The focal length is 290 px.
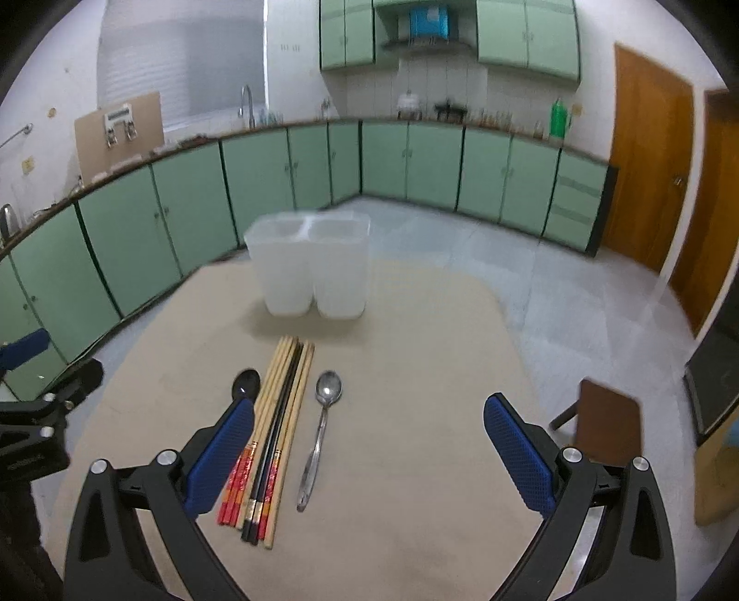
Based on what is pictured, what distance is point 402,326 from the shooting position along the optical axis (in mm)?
366

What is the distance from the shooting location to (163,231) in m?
1.132

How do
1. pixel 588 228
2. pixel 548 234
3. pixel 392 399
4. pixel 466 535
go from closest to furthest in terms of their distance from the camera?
pixel 466 535, pixel 392 399, pixel 588 228, pixel 548 234

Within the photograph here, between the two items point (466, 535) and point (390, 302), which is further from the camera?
point (390, 302)

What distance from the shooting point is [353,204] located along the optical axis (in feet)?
7.596

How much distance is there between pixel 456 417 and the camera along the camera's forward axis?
0.261m

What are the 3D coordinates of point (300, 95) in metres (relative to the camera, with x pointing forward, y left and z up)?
(1.957, 0.632, 2.008)

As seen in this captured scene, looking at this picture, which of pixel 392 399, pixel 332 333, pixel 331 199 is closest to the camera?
pixel 392 399

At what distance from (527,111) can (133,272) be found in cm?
296.9

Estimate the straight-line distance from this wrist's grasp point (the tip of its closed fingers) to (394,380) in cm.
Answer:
17.5

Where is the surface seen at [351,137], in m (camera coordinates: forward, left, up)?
(2.060, 0.156, 1.501)

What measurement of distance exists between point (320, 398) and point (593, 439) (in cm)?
61.5

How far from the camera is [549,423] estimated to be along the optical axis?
28.95 inches

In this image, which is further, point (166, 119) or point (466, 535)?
point (166, 119)

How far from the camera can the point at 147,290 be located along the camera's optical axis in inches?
45.63

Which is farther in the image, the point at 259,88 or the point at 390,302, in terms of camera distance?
the point at 259,88

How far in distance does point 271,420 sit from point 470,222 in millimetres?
2123

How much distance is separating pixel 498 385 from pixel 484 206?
201.3cm

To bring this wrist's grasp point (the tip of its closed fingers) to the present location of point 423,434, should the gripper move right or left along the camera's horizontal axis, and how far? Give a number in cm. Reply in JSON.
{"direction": "right", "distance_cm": 4.9}

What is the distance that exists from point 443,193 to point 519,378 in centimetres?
209.8

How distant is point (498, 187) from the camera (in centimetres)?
177.9

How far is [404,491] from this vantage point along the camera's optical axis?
0.671 ft

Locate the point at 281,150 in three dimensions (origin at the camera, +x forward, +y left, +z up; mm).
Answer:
(1539, 566, 1057)

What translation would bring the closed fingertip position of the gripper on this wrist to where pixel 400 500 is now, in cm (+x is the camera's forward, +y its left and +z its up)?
(6.9, -2.4, -11.7)

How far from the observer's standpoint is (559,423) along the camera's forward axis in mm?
677

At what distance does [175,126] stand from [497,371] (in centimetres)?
218.5

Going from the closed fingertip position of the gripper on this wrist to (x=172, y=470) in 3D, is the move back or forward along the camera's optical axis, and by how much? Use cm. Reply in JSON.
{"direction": "back", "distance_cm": 7.2}
